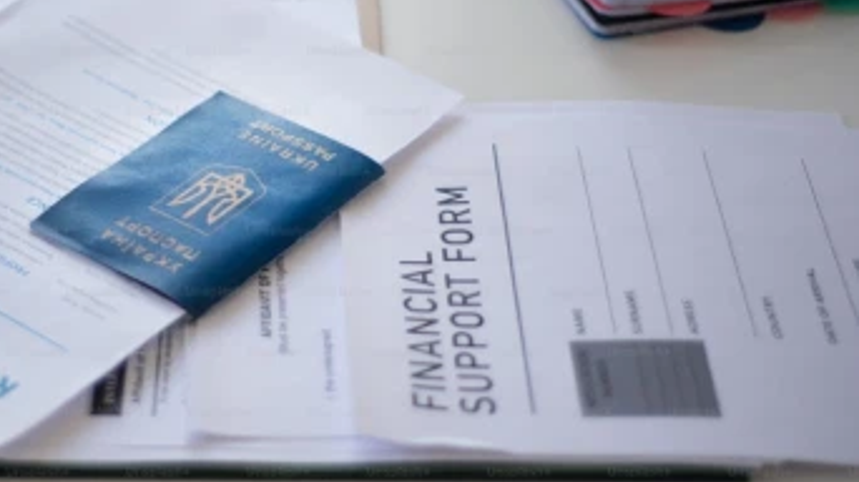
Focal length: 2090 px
(1) Depth estimate for the passport cover at x=209, y=202, please. Answer in mm. Digits only.
Solution: 883
(2) Depth estimate for the point at x=428, y=249, please. Answer in mm. Digits only.
Solution: 863
(3) Depth estimate for the point at x=797, y=395, please. Answer in mm. Digits only.
Solution: 797
